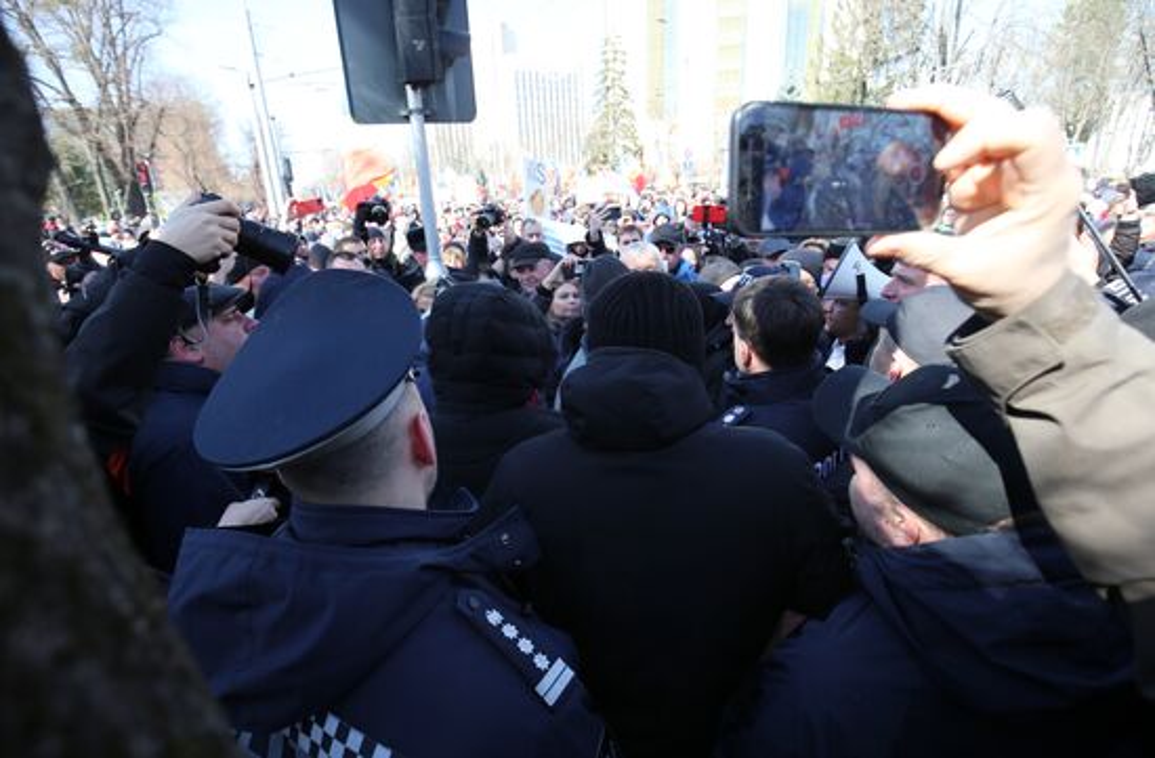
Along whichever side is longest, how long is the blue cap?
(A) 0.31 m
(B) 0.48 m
A
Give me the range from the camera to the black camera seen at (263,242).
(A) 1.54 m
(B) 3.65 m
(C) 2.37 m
A
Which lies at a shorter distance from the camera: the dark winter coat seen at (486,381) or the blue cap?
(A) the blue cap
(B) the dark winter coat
A
